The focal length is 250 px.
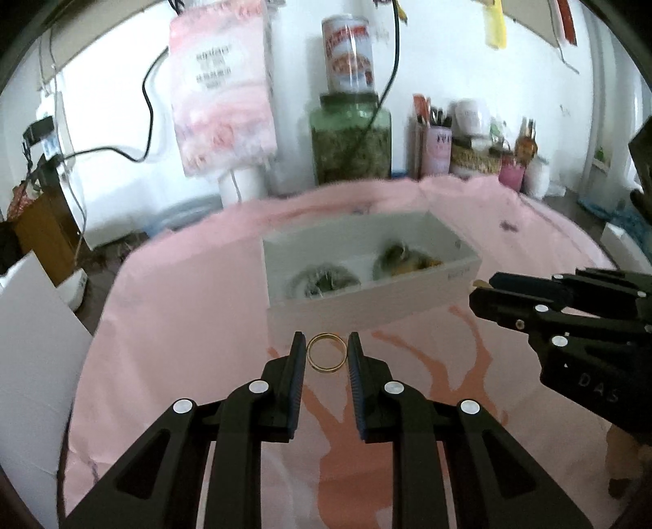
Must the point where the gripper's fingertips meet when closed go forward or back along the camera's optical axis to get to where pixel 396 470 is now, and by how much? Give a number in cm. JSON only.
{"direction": "back", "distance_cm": 8.3}

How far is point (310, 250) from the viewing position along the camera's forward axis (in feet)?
0.822

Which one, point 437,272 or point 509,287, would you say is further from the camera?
point 437,272

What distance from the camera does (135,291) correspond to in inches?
9.49

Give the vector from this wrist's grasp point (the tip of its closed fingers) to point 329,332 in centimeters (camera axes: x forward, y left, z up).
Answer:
(6.2, -0.2, -0.9)

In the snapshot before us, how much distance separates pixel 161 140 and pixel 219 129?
6.72 inches

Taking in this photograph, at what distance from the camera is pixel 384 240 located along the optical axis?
266 mm

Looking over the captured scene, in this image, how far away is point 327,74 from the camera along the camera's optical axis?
0.255 m

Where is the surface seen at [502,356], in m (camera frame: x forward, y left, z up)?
(0.163, -0.145, -0.066)

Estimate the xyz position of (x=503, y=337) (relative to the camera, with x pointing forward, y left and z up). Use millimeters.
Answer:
(176, -155, -53)

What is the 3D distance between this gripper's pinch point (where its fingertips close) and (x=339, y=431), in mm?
67

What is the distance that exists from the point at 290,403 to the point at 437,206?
0.361m

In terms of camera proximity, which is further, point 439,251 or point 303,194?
point 303,194

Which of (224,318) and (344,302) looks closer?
(344,302)

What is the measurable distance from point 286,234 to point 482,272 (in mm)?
212

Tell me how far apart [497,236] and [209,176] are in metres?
0.394

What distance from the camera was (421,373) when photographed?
0.542ft

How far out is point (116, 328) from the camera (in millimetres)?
203

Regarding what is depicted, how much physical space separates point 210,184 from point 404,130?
1.178ft

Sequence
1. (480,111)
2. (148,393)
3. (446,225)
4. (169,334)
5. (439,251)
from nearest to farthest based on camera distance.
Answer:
1. (148,393)
2. (169,334)
3. (446,225)
4. (439,251)
5. (480,111)

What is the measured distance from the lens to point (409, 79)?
31.5 centimetres

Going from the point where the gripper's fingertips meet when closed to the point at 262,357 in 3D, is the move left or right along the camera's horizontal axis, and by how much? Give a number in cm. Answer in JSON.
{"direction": "left", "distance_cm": 5.0}

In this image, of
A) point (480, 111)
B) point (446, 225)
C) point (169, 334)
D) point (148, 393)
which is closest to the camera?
point (148, 393)

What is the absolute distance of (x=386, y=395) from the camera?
73 mm

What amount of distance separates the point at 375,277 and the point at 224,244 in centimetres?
19.4

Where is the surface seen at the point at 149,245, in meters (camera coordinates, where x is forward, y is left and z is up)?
(0.275, 0.240, 0.042)

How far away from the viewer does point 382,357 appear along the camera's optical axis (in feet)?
0.589
